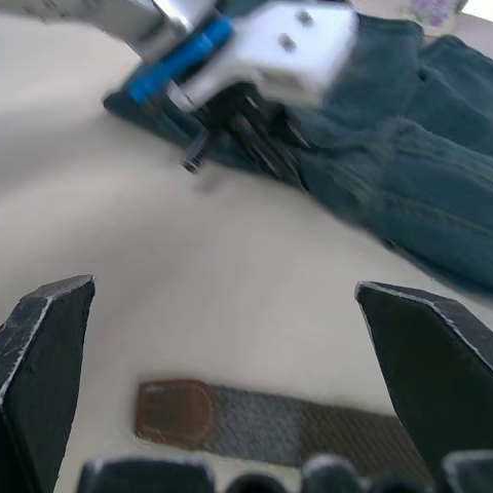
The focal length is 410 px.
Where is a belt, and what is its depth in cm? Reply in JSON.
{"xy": [189, 415], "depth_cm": 18.3}
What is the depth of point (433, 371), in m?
0.073
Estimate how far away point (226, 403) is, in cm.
18.8
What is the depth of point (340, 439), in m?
0.183
